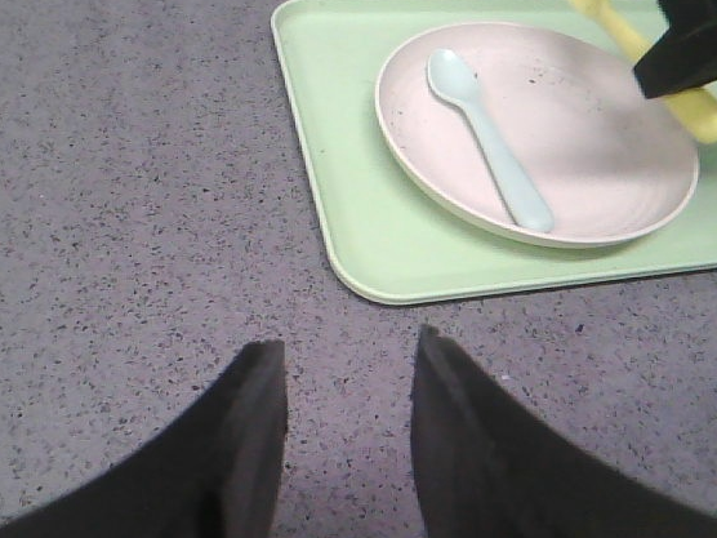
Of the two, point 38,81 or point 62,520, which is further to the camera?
point 38,81

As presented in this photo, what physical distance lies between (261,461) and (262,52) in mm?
383

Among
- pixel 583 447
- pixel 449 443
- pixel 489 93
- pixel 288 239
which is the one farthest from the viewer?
pixel 489 93

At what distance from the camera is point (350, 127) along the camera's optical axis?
396 mm

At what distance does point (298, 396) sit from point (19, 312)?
13.4 cm

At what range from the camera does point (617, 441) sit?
0.980ft

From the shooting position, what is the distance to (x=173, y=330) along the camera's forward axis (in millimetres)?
297

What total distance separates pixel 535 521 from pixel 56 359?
264 mm

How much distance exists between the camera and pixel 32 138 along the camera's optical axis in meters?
0.35

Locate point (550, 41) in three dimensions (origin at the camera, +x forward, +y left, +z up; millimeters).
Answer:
(446, -136, 161)

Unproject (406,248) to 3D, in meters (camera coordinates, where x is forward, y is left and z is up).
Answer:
(0.344, -0.026, 0.011)

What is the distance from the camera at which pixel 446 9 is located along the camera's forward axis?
1.602 ft

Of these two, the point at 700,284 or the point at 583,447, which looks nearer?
the point at 583,447

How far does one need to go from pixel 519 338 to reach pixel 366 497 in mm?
113

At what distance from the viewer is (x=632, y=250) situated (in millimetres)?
367

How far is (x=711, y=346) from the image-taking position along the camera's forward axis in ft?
1.11

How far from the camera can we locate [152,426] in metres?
0.27

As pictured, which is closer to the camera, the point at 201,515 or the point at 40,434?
the point at 201,515

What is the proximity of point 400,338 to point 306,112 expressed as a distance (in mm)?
167

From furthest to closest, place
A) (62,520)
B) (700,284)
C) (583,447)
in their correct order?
(700,284)
(583,447)
(62,520)

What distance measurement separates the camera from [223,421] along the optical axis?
8.5 cm

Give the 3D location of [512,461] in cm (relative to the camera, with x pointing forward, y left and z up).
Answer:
(7.4, -1.8, -2.2)

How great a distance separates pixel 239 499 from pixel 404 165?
0.28 metres
